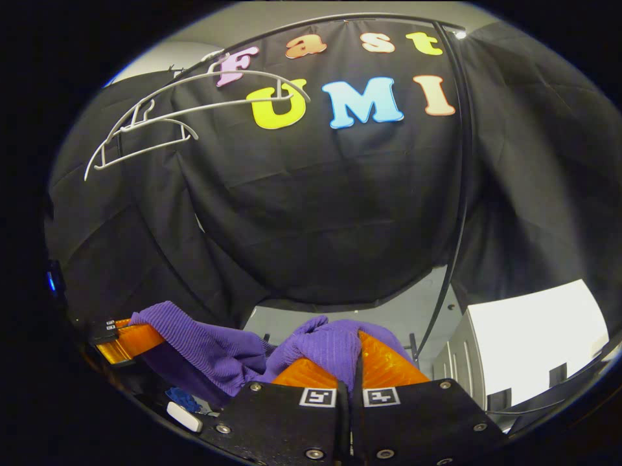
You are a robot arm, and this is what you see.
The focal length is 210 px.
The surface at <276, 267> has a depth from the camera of 123 cm.
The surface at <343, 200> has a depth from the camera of 103 cm.
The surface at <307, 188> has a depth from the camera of 102 cm.
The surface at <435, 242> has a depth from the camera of 115 cm.
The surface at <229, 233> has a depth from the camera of 114 cm.
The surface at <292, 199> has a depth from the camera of 105 cm.
